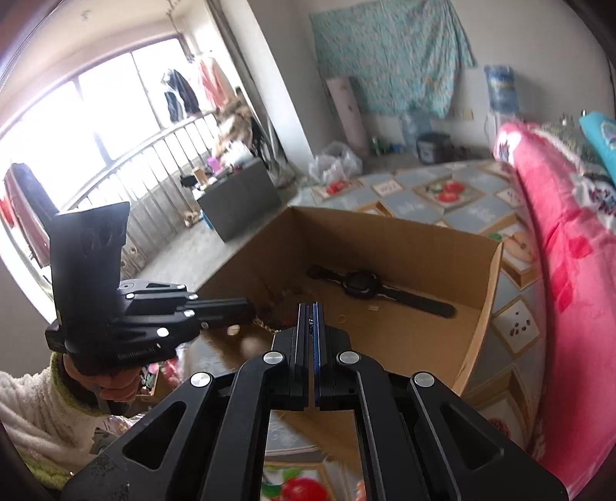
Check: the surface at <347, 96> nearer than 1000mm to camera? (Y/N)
N.
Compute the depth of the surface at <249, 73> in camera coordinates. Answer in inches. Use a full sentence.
The estimated depth of the surface at <249, 73> from the camera is 58.2in.
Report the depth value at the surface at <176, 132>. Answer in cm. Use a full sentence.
The estimated depth of the surface at <176, 132> from the camera is 205.3cm.
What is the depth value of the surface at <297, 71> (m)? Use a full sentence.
The surface at <297, 71> appears at a camera distance of 1.532m.
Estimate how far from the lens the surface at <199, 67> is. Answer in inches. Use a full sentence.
The surface at <199, 67> sits 65.5in from the camera.
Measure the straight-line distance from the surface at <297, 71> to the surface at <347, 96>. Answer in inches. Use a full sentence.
The surface at <297, 71> and the surface at <347, 96> sit about 19.0in from each other.
